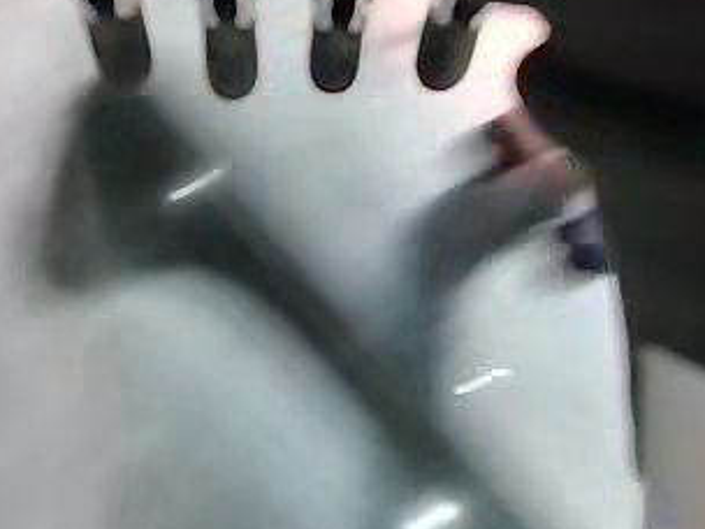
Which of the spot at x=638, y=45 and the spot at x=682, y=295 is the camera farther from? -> spot at x=682, y=295
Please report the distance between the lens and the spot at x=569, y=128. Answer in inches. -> 3.3
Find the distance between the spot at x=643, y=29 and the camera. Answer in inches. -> 2.8
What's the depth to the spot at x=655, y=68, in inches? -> 2.9
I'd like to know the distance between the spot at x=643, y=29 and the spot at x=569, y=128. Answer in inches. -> 0.6
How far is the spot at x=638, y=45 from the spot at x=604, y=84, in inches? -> 0.3
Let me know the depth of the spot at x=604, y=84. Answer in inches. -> 3.1
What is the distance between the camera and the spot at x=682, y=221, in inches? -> 3.4
